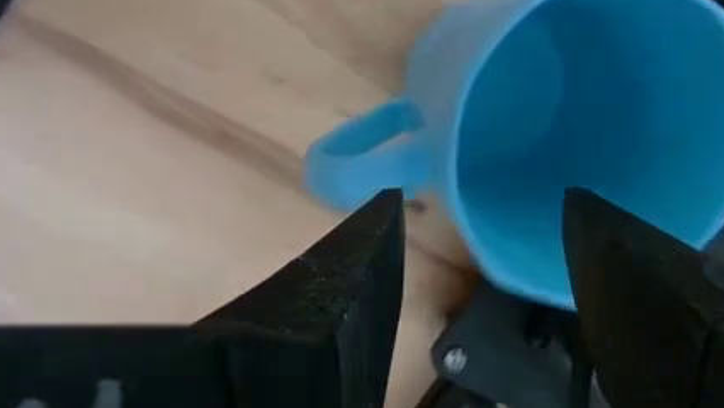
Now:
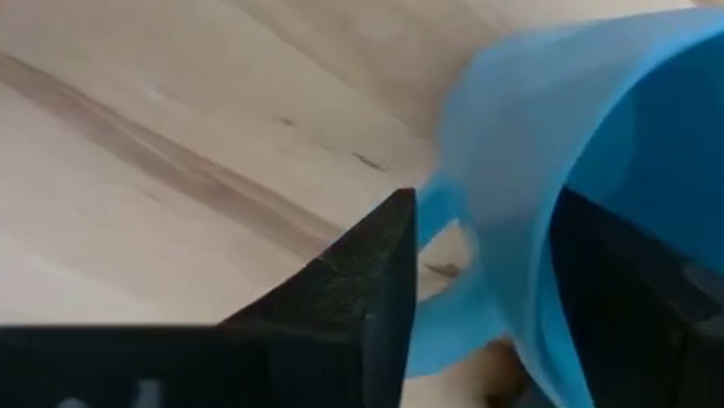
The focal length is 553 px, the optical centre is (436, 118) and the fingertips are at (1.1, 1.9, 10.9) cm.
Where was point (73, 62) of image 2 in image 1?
[106, 32]
